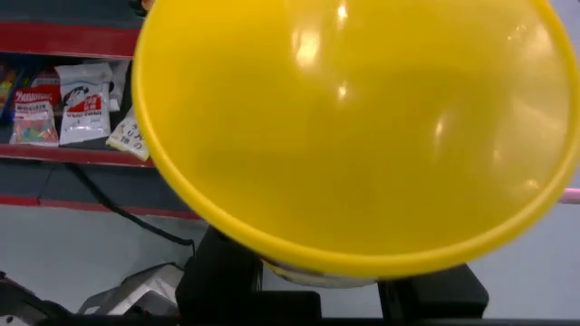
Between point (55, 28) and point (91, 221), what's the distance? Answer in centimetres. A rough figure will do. I'd say 101 centimetres.
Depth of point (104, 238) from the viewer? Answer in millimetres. 1165 millimetres from the camera.
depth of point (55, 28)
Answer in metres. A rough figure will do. About 0.40 metres from the camera.
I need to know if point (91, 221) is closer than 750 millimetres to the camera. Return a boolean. False
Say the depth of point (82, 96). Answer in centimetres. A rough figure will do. 79 centimetres from the camera.
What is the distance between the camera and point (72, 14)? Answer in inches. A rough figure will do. 15 inches from the camera.
